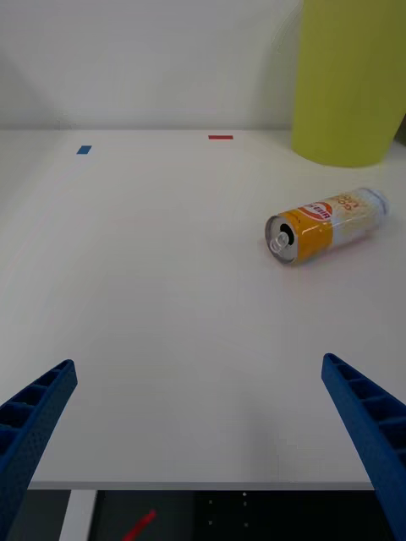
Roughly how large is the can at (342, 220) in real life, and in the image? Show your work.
True span ≈ 13.8 cm
Endpoints: (268, 245), (388, 205)
Apparent span = √((388 - 268)² + (245 - 205)²) = 126 px
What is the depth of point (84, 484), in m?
0.197
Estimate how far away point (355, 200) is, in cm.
35.3
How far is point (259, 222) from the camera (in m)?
0.406
